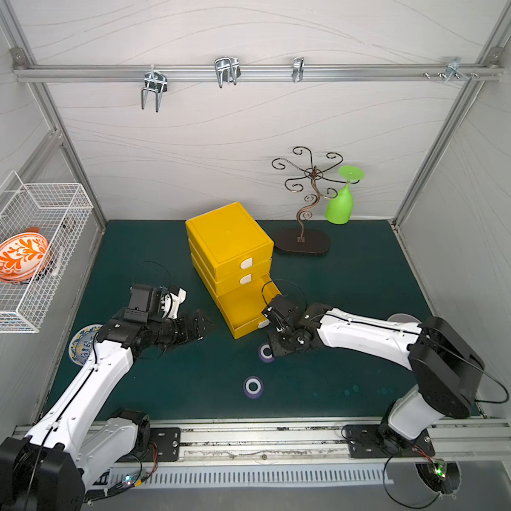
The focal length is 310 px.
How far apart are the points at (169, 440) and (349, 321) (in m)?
0.529
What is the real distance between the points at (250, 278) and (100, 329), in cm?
46.0
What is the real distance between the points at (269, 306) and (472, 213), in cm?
66.3
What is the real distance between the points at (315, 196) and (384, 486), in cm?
74.8
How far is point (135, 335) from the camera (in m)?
0.566
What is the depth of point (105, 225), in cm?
124.6
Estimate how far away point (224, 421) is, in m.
0.801
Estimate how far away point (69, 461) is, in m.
0.392
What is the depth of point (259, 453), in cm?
74.1
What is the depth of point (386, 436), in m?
0.663
